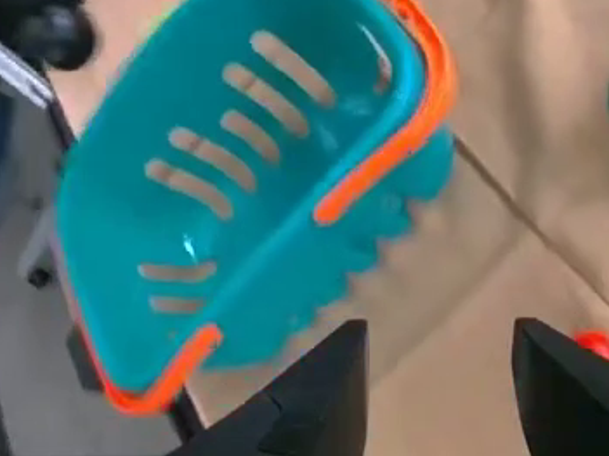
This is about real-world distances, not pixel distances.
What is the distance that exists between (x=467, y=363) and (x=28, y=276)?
2.11 meters

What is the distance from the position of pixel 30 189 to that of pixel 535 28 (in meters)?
2.07

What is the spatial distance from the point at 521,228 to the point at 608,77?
0.09 metres

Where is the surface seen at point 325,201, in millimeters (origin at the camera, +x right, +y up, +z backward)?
(9, 10, -226)

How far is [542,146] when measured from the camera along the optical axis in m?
0.28

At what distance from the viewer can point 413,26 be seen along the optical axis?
24.3 cm

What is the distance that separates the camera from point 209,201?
1.318 feet

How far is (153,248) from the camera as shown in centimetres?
38.6

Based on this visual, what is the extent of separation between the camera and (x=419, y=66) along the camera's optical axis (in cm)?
23.0

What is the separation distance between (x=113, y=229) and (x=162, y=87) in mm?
93

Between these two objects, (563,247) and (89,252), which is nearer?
(563,247)

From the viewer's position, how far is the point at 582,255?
252 millimetres

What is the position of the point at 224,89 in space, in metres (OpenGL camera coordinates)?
(-0.047, 0.084, -0.356)

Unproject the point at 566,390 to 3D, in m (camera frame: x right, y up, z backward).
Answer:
(0.037, -0.023, -0.074)

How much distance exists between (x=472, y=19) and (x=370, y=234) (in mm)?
145

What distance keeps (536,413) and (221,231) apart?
33.3 centimetres

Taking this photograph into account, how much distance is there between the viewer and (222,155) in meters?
0.39

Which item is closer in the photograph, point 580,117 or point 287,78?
point 580,117

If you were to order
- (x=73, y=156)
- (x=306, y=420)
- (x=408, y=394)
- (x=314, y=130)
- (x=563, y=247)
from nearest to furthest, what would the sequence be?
(x=306, y=420), (x=563, y=247), (x=408, y=394), (x=73, y=156), (x=314, y=130)

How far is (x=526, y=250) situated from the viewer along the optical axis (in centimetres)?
26.9

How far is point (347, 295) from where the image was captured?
327 millimetres

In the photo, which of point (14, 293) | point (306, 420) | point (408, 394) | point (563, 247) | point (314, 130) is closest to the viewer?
point (306, 420)

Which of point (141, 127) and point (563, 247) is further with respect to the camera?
point (141, 127)
